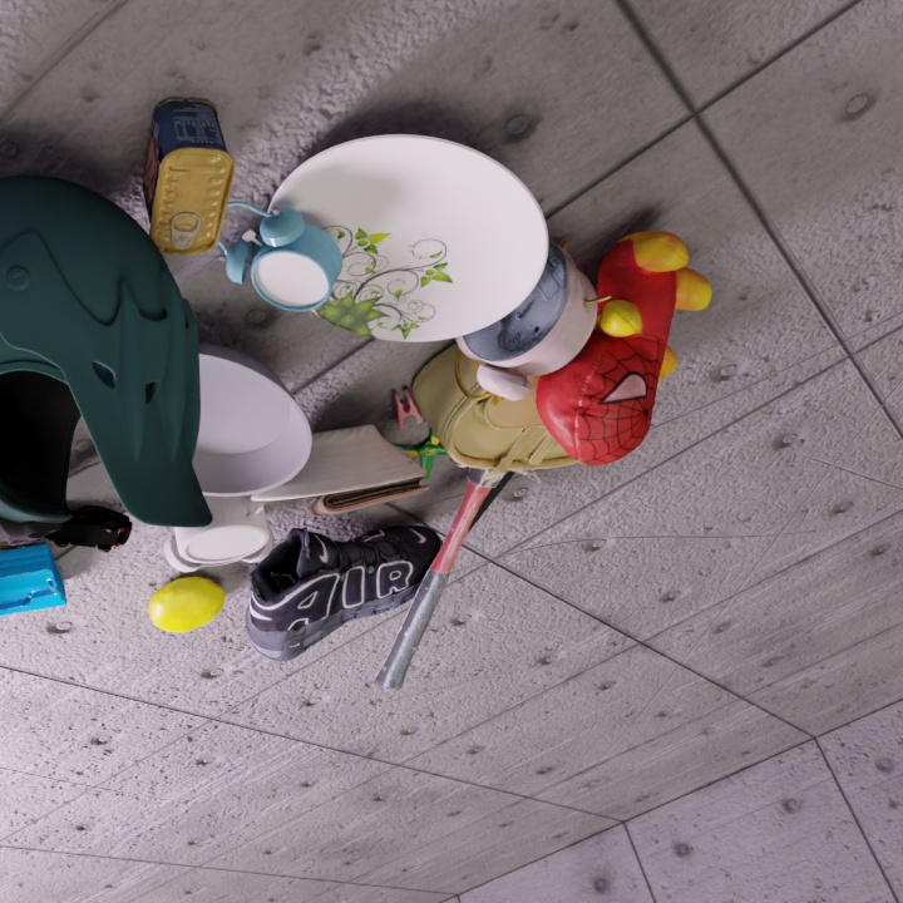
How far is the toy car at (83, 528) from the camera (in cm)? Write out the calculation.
Edges: (47, 534), (125, 543)
True span ≈ 8.1 cm
Span in pixels = √((125 - 47)² + (543 - 534)²) = 79 px
Focal length ≈ 1150 px
Depth = focal length · true span / span in pixels = 1150 · 8.1 / 79 = 117.9 cm
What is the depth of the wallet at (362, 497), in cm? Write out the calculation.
Edges: (311, 509), (427, 488)
True span ≈ 12.8 cm
Span in pixels = √((427 - 311)² + (509 - 488)²) = 118 px
Depth = focal length · true span / span in pixels = 1150 · 12.8 / 118 = 124.7 cm
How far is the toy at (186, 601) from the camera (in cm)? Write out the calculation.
Edges: (148, 605), (223, 605)
True span ≈ 8.9 cm
Span in pixels = 223 - 148 = 75 px
Depth = focal length · true span / span in pixels = 1150 · 8.9 / 75 = 136.5 cm
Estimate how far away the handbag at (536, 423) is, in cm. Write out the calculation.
Edges: (412, 396), (659, 380)
True span ≈ 24.8 cm
Span in pixels = √((659 - 412)² + (396 - 380)²) = 248 px
Depth = focal length · true span / span in pixels = 1150 · 24.8 / 248 = 115.0 cm
